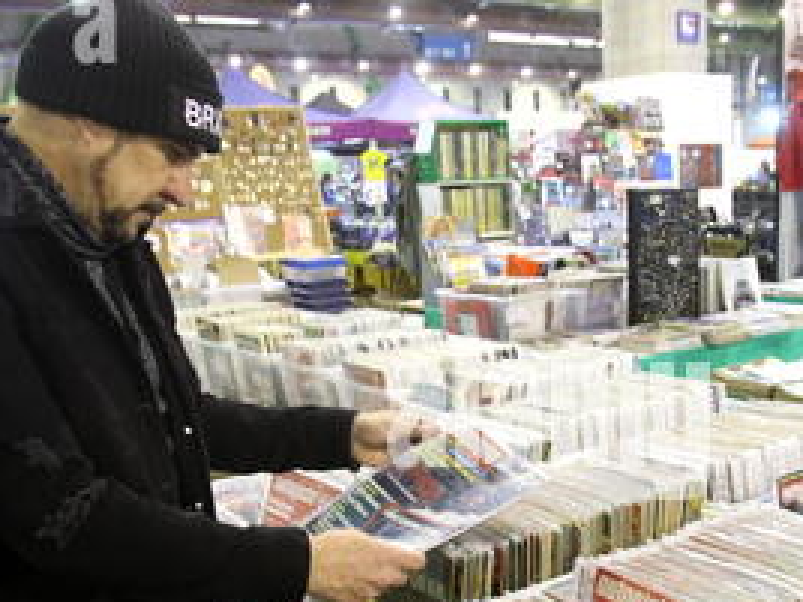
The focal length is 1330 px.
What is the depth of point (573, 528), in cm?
180.6
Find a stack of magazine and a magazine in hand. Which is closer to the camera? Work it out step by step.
Stack of magazine: pixel (753, 597), depth: about 153.5 cm
Magazine in hand: pixel (432, 492), depth: about 173.7 cm
Comparison: 153.5 < 173.7
Closer to the camera: stack of magazine
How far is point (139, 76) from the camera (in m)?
1.499
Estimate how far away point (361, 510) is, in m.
1.740
